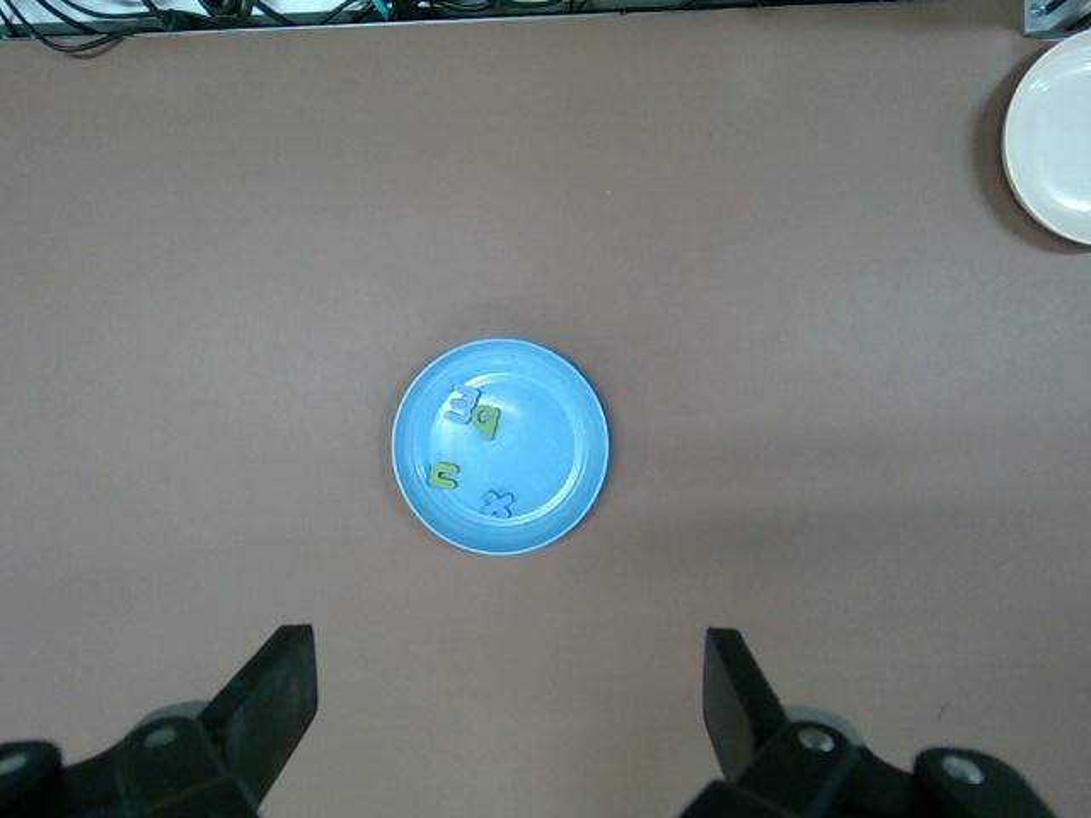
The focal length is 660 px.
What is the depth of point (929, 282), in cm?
63.1
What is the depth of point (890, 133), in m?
0.629
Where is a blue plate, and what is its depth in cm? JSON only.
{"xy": [498, 442], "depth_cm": 62.9}
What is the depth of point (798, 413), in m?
0.633
